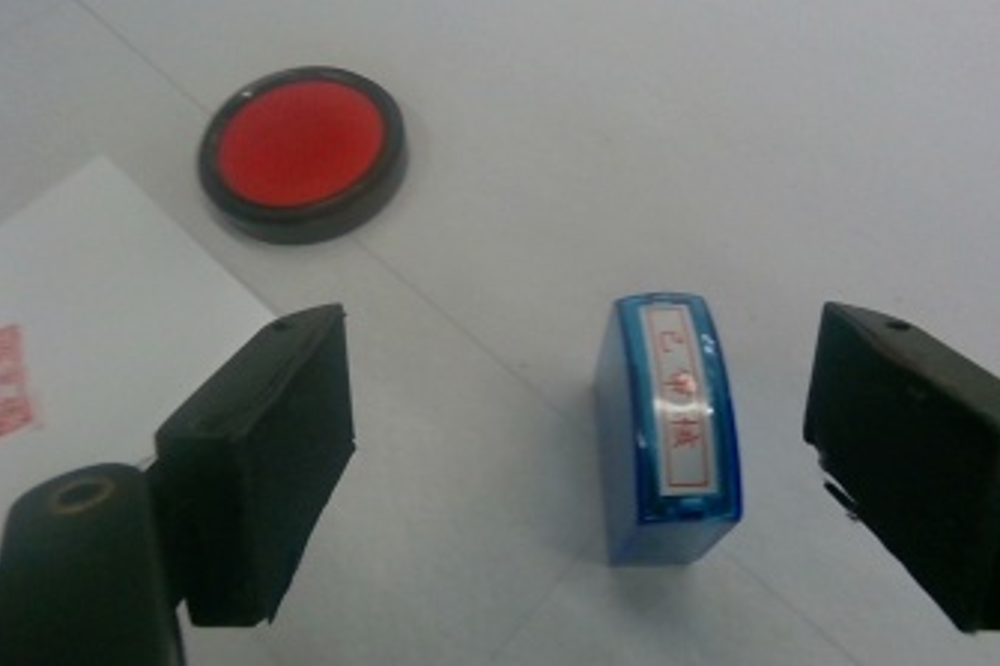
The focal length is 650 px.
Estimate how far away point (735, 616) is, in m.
0.156
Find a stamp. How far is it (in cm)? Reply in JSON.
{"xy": [10, 410], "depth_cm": 18.6}
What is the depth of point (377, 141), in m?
0.215
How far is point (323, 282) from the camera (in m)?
0.204
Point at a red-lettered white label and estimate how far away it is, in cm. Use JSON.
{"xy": [679, 380], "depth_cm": 12.2}
